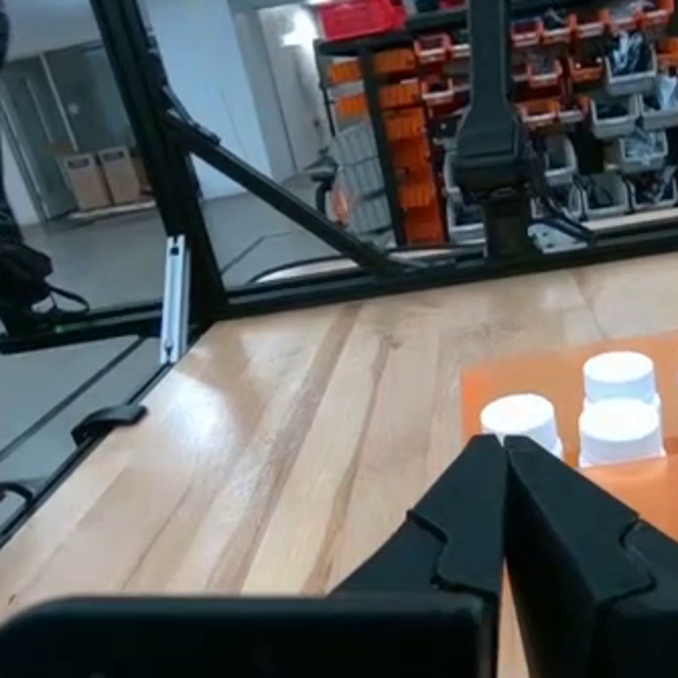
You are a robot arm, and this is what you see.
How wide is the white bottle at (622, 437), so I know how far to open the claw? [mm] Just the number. 35
